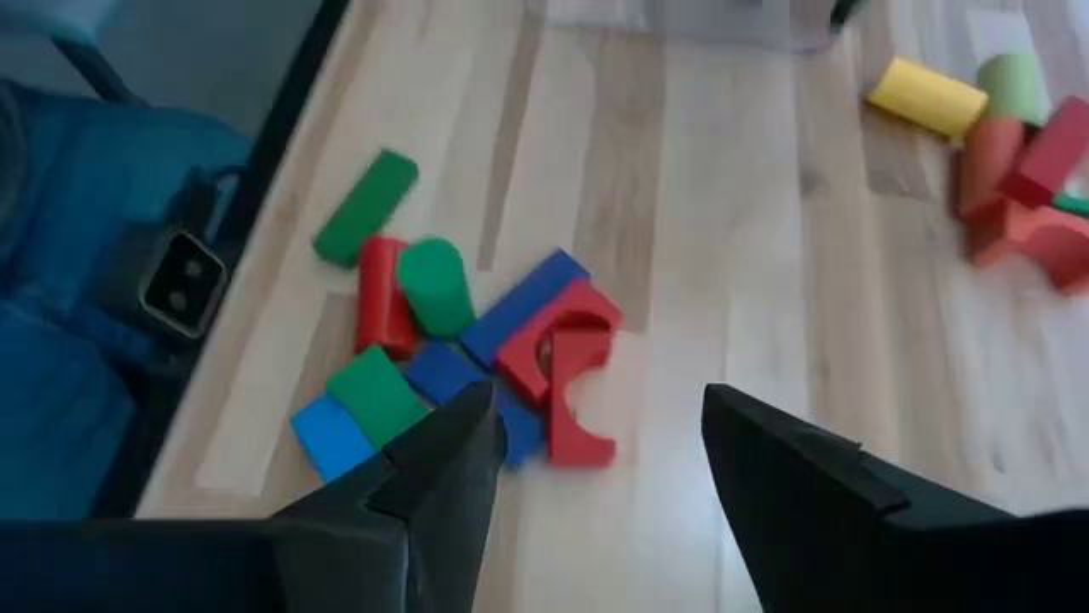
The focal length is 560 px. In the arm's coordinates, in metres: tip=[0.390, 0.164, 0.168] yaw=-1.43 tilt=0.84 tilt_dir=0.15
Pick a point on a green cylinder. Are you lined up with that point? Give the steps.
Green cylinder: pixel (433, 281)
Where the gripper would land if it went straight down: (578, 521)
Gap right in the picture: about -0.065 m
Gap up in the picture: about 0.090 m
Picture right, in the arm's axes = (cos(yaw), sin(yaw)) = (cos(-1.43), sin(-1.43)) = (0.140, -0.990)
Picture up, in the arm's axes = (-sin(yaw), cos(yaw)) = (0.990, 0.140)
Move = gap right * picture right + gap up * picture up = -0.065 * (0.140, -0.990) + 0.090 * (0.990, 0.140) = (0.080, 0.077) m
New position = tip + move = (0.390, 0.164) + (0.080, 0.077) = (0.470, 0.241) m
Length of the move = sqrt(0.080^2 + 0.077^2) = 0.111 m
Lined up (within 0.02 m)? 0.111 >= 0.02, so no
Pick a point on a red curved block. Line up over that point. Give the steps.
Red curved block: pixel (581, 309)
Where the gripper would land if it went straight down: (578, 521)
Gap right in the picture: about 0.001 m
Gap up in the picture: about 0.094 m
Picture right, in the arm's axes = (cos(yaw), sin(yaw)) = (cos(-1.43), sin(-1.43)) = (0.140, -0.990)
Picture up, in the arm's axes = (-sin(yaw), cos(yaw)) = (0.990, 0.140)
Move = gap right * picture right + gap up * picture up = 0.001 * (0.140, -0.990) + 0.094 * (0.990, 0.140) = (0.093, 0.012) m
New position = tip + move = (0.390, 0.164) + (0.093, 0.012) = (0.483, 0.176) m
Length of the move = sqrt(0.093^2 + 0.012^2) = 0.094 m
Already lined up (within 0.02 m)? 0.094 >= 0.02, so no
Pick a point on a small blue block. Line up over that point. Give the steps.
Small blue block: pixel (557, 271)
Where the gripper would land if it went straight down: (578, 521)
Gap right in the picture: about -0.010 m
Gap up in the picture: about 0.123 m
Picture right, in the arm's axes = (cos(yaw), sin(yaw)) = (cos(-1.43), sin(-1.43)) = (0.140, -0.990)
Picture up, in the arm's axes = (-sin(yaw), cos(yaw)) = (0.990, 0.140)
Move = gap right * picture right + gap up * picture up = -0.010 * (0.140, -0.990) + 0.123 * (0.990, 0.140) = (0.120, 0.027) m
New position = tip + move = (0.390, 0.164) + (0.120, 0.027) = (0.510, 0.191) m
Length of the move = sqrt(0.120^2 + 0.027^2) = 0.123 m
Already lined up (within 0.02 m)? 0.123 >= 0.02, so no
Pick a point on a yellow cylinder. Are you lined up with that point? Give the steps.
Yellow cylinder: pixel (924, 96)
Where the gripper would land if it went straight down: (578, 521)
Gap right in the picture: about 0.220 m
Gap up in the picture: about 0.246 m
Picture right, in the arm's axes = (cos(yaw), sin(yaw)) = (cos(-1.43), sin(-1.43)) = (0.140, -0.990)
Picture up, in the arm's axes = (-sin(yaw), cos(yaw)) = (0.990, 0.140)
Move = gap right * picture right + gap up * picture up = 0.220 * (0.140, -0.990) + 0.246 * (0.990, 0.140) = (0.274, -0.183) m
New position = tip + move = (0.390, 0.164) + (0.274, -0.183) = (0.664, -0.019) m
Length of the move = sqrt(0.274^2 + (-0.183)^2) = 0.329 m
Lined up (within 0.02 m)? 0.329 >= 0.02, so no
